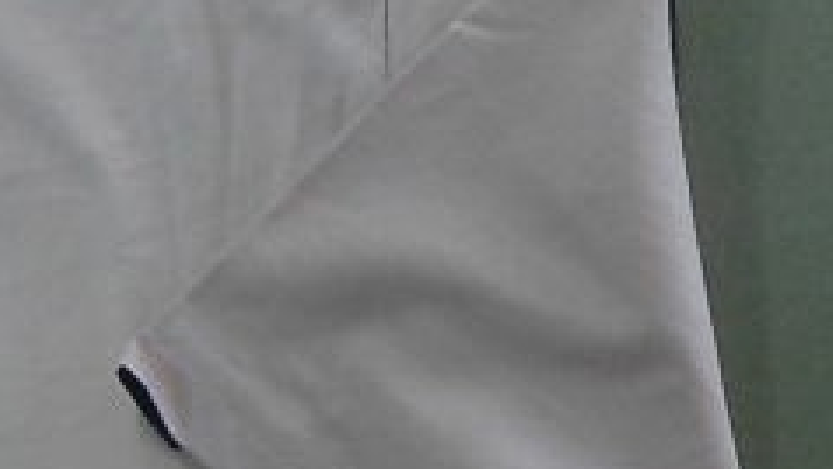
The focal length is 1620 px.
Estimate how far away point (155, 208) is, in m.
0.342
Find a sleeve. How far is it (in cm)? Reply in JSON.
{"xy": [442, 372], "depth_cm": 31.0}
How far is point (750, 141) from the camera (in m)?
0.312
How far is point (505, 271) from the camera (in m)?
0.312
